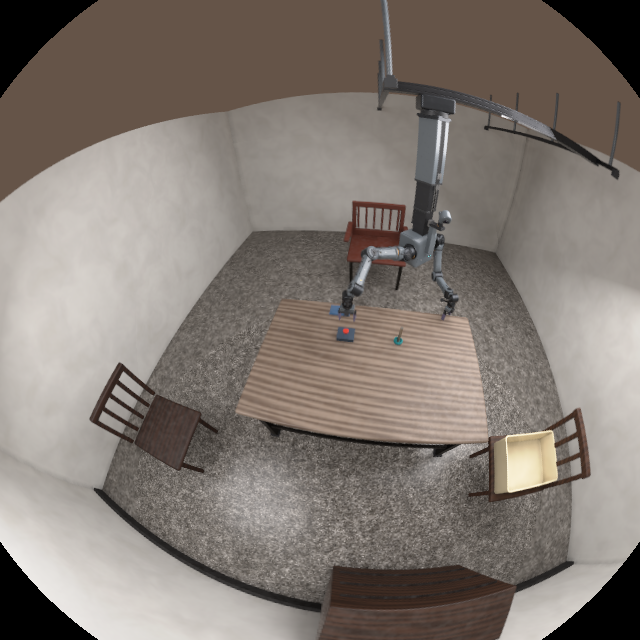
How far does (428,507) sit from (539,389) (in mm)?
1982

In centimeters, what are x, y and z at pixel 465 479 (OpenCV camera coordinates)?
(131.7, 144.3, 148.7)

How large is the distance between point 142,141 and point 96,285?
175.7cm

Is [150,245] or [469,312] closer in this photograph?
[150,245]

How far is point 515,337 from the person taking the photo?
7.996ft

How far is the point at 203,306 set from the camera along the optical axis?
325.7 cm

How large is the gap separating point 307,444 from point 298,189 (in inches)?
161.99

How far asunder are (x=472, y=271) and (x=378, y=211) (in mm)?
2024

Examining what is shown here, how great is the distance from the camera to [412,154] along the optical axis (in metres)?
3.00

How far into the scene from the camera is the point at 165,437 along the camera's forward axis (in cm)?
150.6

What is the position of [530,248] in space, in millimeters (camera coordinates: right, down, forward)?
(3427, -1164, 2602)

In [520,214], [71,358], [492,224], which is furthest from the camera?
[492,224]

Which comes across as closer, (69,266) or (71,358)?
(69,266)

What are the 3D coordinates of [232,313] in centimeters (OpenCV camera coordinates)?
(-121.4, -9.0, 310.2)

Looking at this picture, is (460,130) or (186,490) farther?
(460,130)

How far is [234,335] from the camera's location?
111.52 inches

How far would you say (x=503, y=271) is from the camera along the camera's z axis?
339.9cm

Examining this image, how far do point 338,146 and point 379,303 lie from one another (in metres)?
2.74

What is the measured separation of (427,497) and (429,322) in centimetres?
153.7

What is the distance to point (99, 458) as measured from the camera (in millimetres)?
1468

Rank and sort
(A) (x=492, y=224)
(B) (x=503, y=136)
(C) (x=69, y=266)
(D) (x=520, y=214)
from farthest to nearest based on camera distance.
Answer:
(A) (x=492, y=224) > (D) (x=520, y=214) > (B) (x=503, y=136) > (C) (x=69, y=266)

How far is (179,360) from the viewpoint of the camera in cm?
261.0

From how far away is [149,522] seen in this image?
49.30 inches
